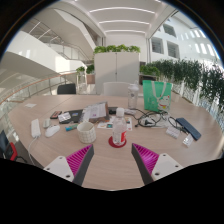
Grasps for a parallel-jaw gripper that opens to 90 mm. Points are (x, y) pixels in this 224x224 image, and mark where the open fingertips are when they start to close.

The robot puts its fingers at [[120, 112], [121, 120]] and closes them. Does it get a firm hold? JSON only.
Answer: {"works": true}

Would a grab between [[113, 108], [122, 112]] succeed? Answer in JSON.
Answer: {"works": false, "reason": "misses"}

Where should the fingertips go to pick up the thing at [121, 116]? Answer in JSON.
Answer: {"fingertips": [[115, 113], [125, 118]]}

